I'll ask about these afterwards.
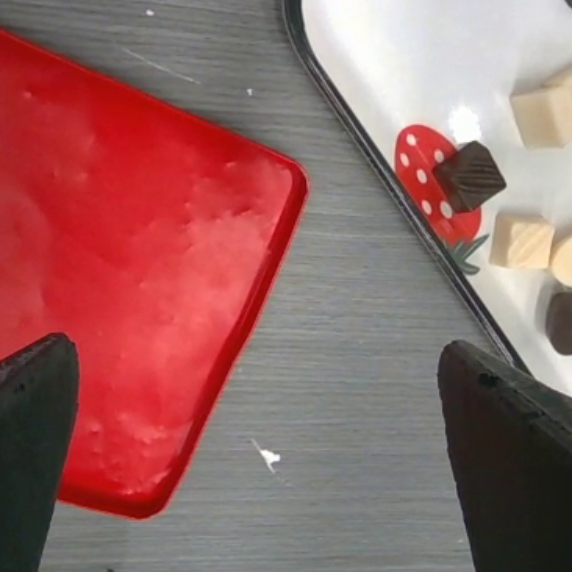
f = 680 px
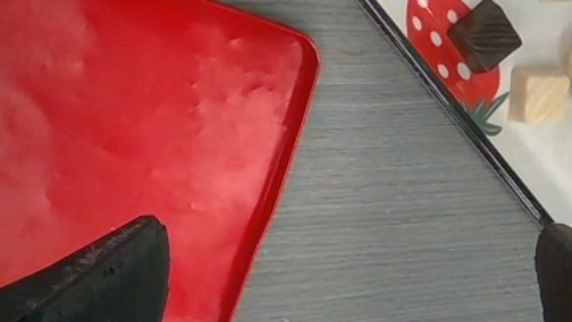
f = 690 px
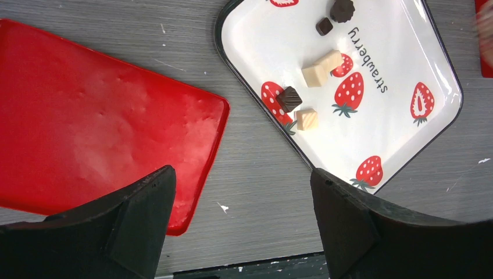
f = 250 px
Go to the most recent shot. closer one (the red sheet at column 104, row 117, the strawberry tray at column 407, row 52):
The red sheet
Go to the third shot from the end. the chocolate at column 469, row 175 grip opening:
2.7 centimetres
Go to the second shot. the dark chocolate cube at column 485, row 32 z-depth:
31.6 centimetres
